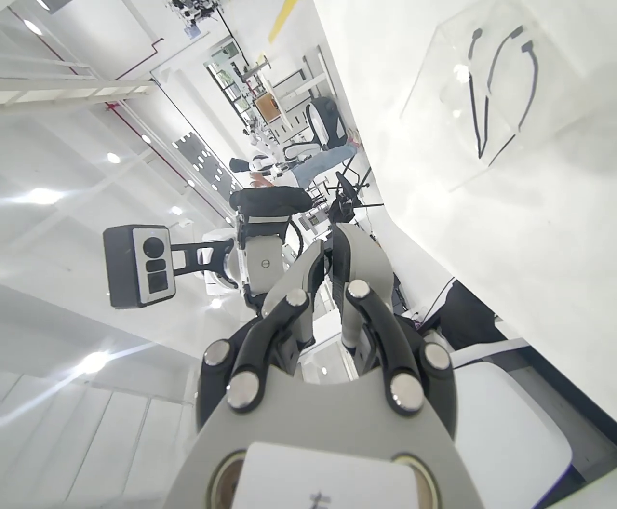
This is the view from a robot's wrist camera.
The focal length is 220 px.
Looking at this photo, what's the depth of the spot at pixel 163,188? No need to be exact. The spot at pixel 163,188 is at a depth of 16 feet.
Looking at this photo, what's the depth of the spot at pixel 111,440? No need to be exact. The spot at pixel 111,440 is at a depth of 9 feet.
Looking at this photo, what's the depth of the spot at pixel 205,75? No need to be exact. The spot at pixel 205,75 is at a depth of 16 feet.
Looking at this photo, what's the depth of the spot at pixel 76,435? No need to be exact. The spot at pixel 76,435 is at a depth of 9 feet.
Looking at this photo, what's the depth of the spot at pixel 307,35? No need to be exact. The spot at pixel 307,35 is at a depth of 7 feet.
